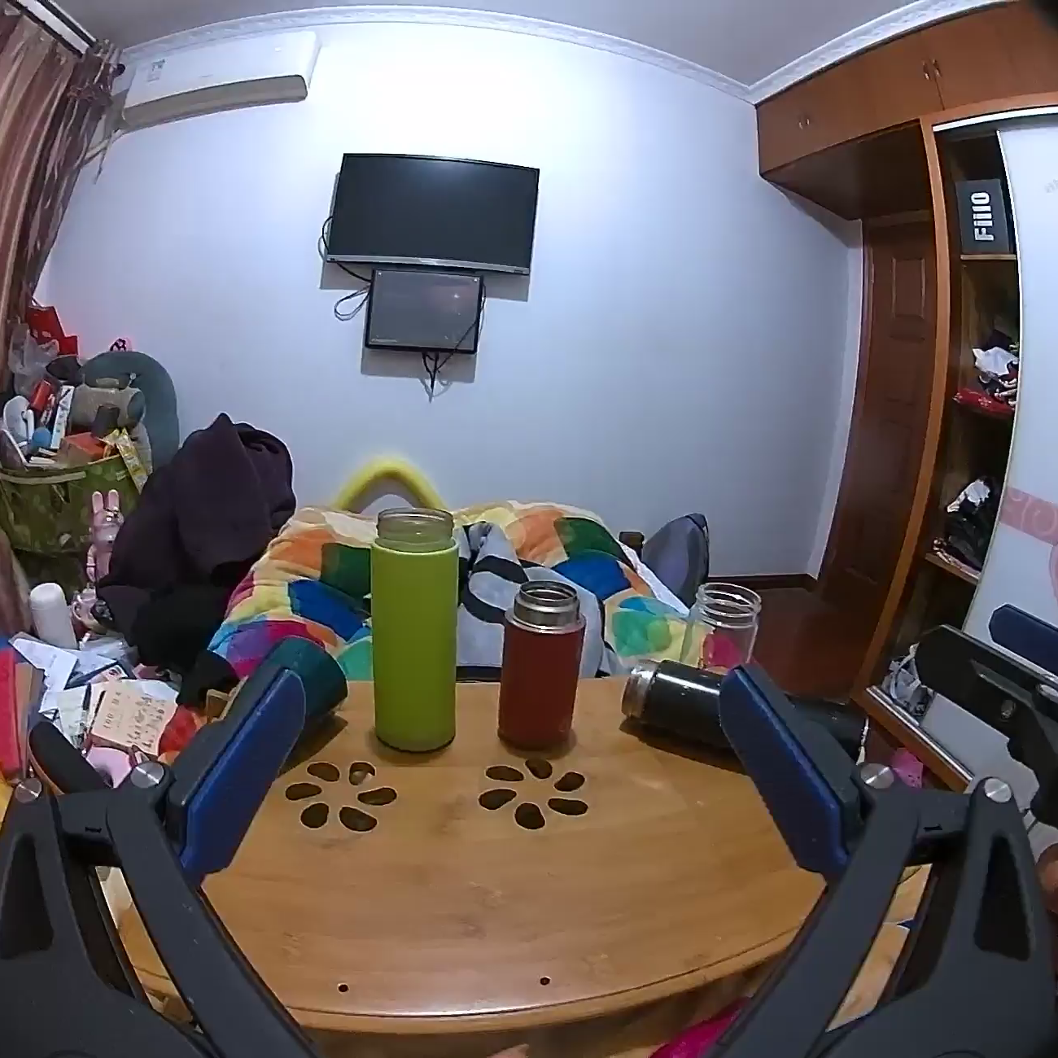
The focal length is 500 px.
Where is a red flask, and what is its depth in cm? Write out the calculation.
Position in the image: (542, 666)
Edges: (502, 662), (579, 670)
Size in the image = sqrt((579 - 502)^2 + (670 - 662)^2) = 77 px
Physical size ≈ 5.9 cm
Depth = focal length * physical size / size in the image = 500 * 5.9 / 77 = 38.3 cm
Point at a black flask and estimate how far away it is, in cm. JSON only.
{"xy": [684, 700], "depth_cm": 37.4}
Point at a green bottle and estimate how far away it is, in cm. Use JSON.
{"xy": [415, 631], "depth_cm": 34.1}
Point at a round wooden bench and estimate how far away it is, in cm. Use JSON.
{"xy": [513, 896], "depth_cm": 23.2}
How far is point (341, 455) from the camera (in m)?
1.824
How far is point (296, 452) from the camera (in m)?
1.783
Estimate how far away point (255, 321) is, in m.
1.593
